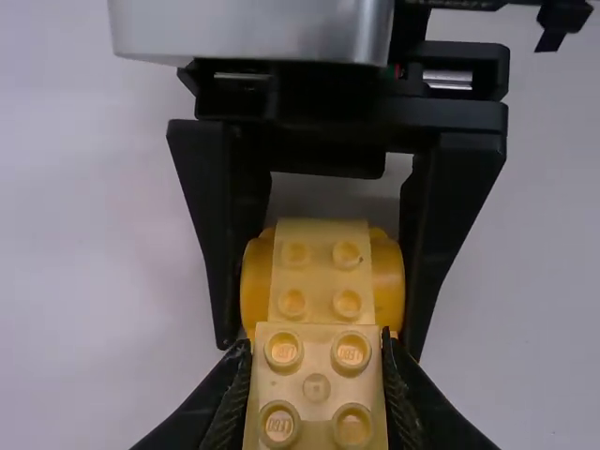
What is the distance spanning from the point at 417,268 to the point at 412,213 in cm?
2.2

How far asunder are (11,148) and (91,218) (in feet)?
0.245

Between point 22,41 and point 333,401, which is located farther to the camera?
point 22,41

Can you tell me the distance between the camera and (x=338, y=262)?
0.377 feet

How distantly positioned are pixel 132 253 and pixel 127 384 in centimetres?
5.6

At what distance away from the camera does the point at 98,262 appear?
16.1 centimetres

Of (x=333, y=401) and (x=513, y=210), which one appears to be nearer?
(x=333, y=401)

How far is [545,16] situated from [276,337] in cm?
8.7

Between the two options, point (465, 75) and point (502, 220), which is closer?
point (465, 75)

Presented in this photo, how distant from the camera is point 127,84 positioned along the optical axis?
0.743ft

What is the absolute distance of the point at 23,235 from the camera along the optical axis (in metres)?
0.168

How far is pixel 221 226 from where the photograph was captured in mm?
119

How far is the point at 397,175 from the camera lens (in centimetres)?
18.7

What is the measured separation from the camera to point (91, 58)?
241mm

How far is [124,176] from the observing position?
0.187m

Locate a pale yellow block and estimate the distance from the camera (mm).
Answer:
(316, 368), 91 mm

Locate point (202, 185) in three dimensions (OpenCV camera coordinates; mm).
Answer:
(-33, -14, 115)

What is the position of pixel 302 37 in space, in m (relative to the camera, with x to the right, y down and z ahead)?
(-0.001, -0.026, 0.049)
